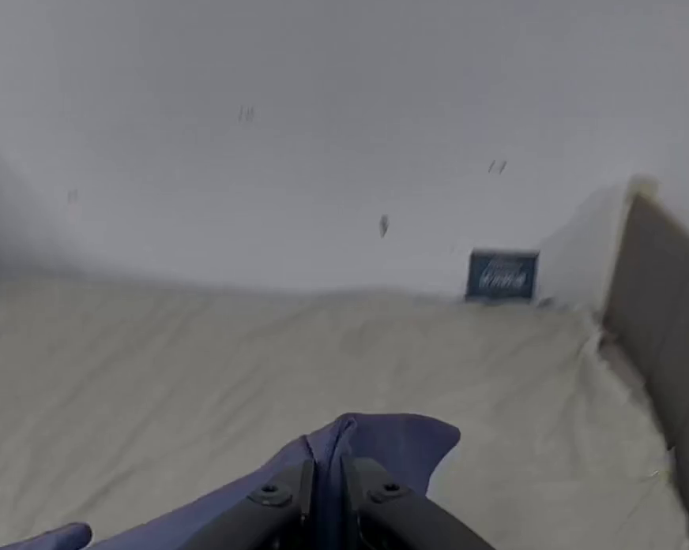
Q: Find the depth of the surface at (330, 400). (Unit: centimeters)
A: The camera is 79.5 cm from the surface at (330, 400).
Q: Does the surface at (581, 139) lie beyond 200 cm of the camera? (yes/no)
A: no
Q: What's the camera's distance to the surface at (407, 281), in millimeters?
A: It's about 1171 mm away.
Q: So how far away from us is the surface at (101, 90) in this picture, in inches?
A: Depth: 42.6 in.
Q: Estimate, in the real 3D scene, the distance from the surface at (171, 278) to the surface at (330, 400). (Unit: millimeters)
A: Around 747 mm, point to point.
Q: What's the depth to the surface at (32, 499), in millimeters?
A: Roughly 555 mm from the viewpoint.
